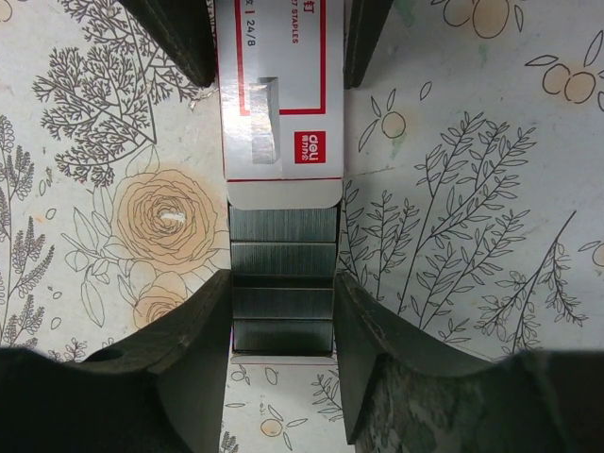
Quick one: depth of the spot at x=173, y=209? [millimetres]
It's about 150 millimetres away.
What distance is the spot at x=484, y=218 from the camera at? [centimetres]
14.4 centimetres from the camera.
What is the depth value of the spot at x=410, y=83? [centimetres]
Maybe 13.5 centimetres.
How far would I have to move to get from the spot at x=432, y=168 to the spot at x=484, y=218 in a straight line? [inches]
Around 1.0 inches.
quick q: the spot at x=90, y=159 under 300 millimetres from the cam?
yes
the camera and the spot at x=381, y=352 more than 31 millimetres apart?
yes
